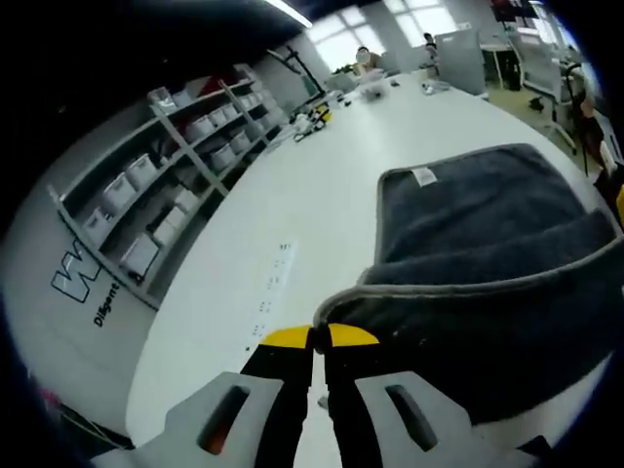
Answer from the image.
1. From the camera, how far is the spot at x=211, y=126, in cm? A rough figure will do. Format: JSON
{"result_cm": 233}
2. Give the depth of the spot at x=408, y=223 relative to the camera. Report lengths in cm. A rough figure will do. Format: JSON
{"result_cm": 25}
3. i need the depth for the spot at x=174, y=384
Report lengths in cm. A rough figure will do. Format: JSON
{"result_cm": 27}
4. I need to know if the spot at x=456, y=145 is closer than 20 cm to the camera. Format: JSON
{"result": false}
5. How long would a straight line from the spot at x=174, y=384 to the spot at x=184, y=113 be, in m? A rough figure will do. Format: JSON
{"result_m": 3.10}
